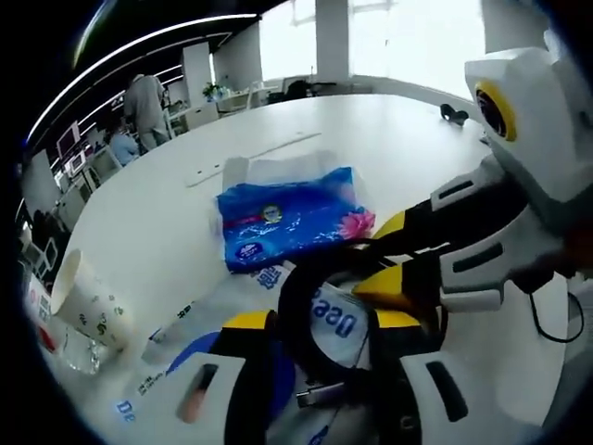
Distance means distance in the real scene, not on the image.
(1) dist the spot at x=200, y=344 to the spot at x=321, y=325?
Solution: 8.1 cm
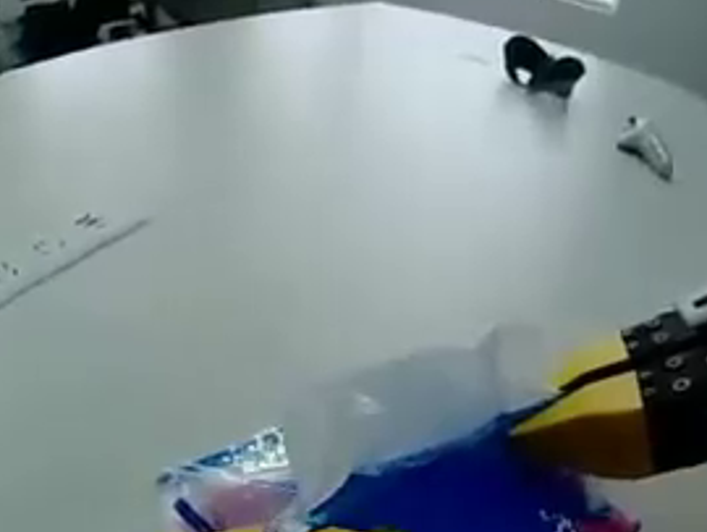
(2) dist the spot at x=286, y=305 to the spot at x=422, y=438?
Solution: 19.9 cm
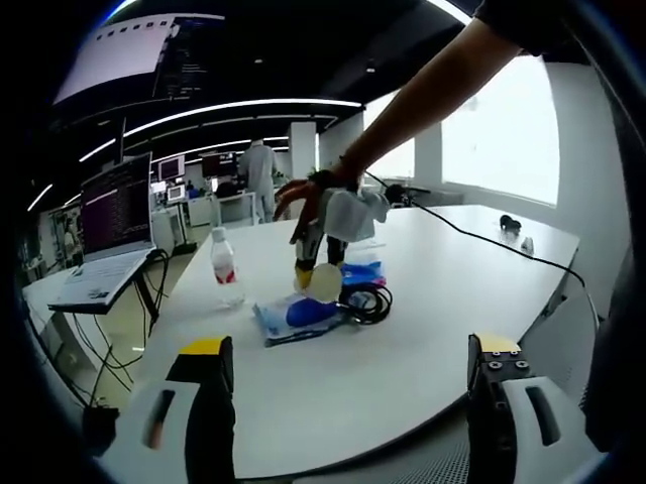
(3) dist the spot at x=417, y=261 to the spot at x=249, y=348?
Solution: 52.1 cm
